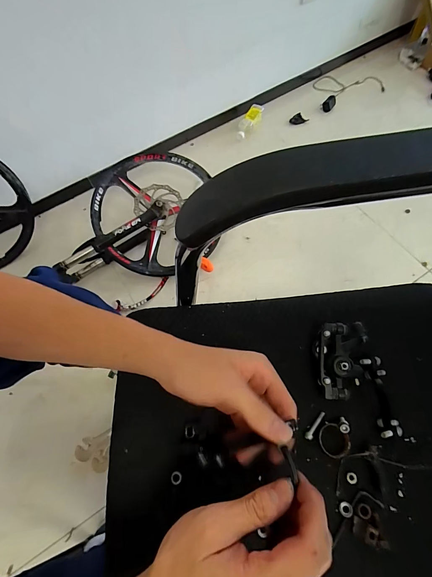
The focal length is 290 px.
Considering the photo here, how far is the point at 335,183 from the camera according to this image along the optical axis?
20.5 cm

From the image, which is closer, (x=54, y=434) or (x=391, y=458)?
(x=391, y=458)

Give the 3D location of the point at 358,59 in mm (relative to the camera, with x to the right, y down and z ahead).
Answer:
(658, -1057, 1354)

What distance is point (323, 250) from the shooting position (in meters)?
0.992

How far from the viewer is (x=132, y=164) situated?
952 millimetres

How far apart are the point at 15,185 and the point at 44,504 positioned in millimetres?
830

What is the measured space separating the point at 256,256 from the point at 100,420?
0.672 m

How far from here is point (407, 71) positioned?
1.344m

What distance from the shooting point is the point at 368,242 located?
3.147 ft

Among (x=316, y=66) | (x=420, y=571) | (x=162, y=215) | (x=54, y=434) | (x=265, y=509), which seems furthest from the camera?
(x=316, y=66)

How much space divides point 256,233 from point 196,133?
0.549 meters

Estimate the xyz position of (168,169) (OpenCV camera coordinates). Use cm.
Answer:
(-16.9, -42.0, 103.8)

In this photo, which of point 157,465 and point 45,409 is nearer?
point 157,465

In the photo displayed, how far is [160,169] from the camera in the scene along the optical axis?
1.054 m

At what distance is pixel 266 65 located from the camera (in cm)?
109.5

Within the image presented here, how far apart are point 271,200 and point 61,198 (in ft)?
3.417

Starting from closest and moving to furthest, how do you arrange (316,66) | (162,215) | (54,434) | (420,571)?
(420,571) → (54,434) → (162,215) → (316,66)

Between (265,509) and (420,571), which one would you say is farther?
(420,571)

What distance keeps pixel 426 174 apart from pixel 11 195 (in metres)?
0.996

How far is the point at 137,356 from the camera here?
259 millimetres

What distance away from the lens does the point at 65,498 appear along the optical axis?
0.692m

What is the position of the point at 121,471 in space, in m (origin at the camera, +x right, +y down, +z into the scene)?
(-0.100, 0.193, 0.309)

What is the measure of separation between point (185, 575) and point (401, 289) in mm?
396
